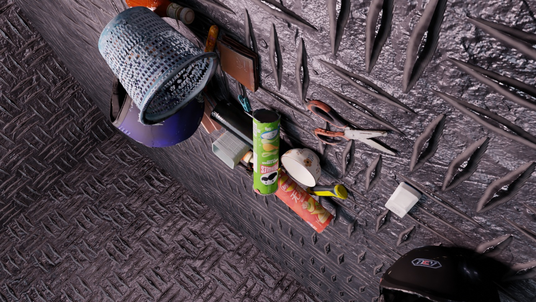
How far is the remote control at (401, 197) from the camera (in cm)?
83.1
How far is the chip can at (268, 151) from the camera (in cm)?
99.9
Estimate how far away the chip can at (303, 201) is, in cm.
113.2
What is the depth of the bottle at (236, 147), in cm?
132.0
